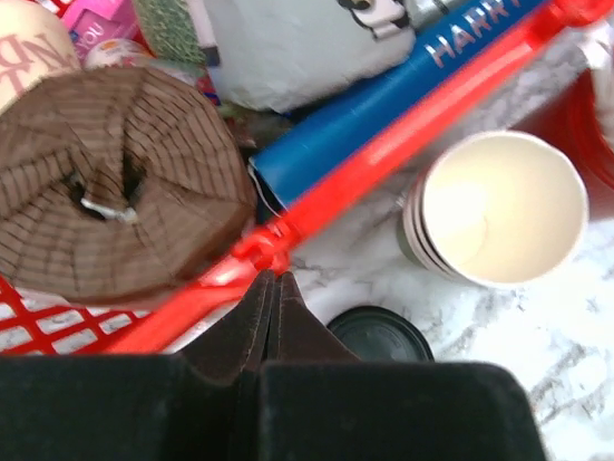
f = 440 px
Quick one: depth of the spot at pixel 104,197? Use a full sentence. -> The depth at the spot at pixel 104,197 is 18.2 centimeters.
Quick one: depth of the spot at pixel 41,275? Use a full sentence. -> The depth at the spot at pixel 41,275 is 17.4 centimeters.
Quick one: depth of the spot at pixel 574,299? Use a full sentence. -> The depth at the spot at pixel 574,299 is 38.8 centimeters.
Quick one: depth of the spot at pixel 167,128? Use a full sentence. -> The depth at the spot at pixel 167,128 is 18.5 centimeters.
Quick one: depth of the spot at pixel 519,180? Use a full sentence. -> The depth at the spot at pixel 519,180 is 26.7 centimeters.
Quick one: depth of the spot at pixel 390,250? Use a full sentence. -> The depth at the spot at pixel 390,250 is 39.6 centimeters.
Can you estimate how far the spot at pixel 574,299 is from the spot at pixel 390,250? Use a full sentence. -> The segment joining the spot at pixel 390,250 and the spot at pixel 574,299 has a length of 16.6 centimeters.
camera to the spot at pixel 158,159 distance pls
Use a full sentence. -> The spot at pixel 158,159 appears at a camera distance of 18.2 centimeters.
